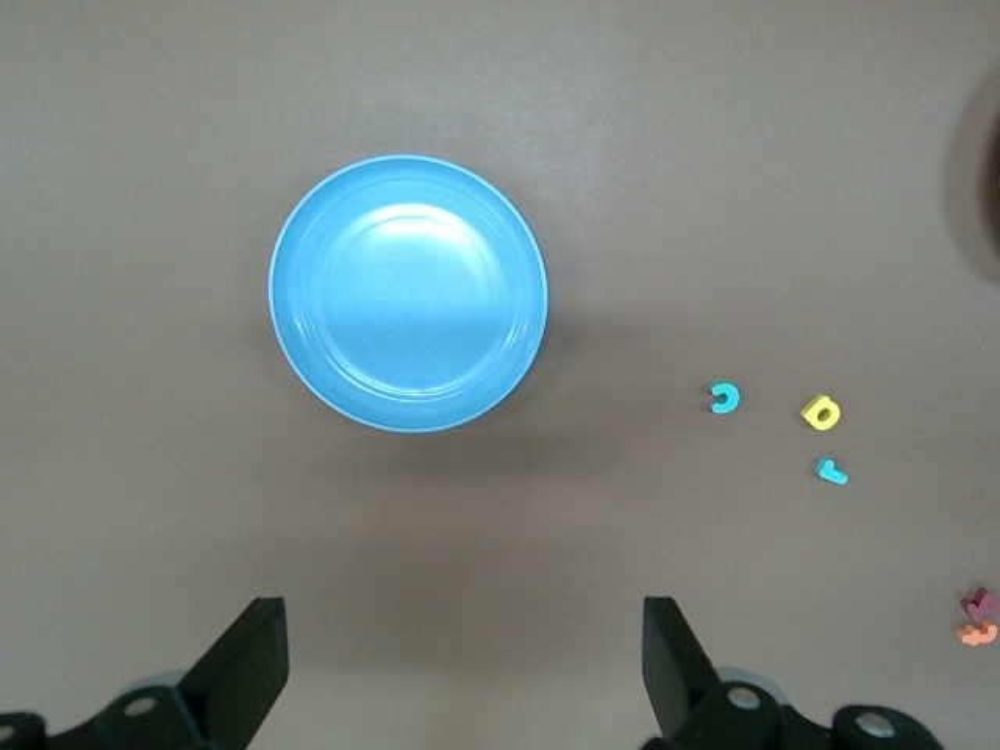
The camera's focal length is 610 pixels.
Depth reading at the blue plate (m)? Approx. 0.453 m
would the blue plate be more than 0.4 m across
Answer yes or no. No
